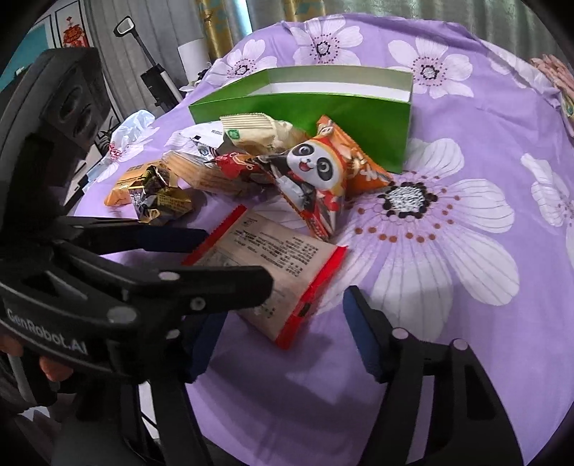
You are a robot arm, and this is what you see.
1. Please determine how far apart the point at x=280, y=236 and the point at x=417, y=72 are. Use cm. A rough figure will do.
56 centimeters.
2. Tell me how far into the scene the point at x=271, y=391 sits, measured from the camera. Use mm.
92 millimeters.
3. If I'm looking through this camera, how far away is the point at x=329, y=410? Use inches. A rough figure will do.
3 inches.
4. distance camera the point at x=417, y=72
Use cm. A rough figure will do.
36 centimeters.
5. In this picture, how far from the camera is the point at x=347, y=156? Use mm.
145 millimeters.
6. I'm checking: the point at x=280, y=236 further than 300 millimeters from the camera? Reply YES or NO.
NO.
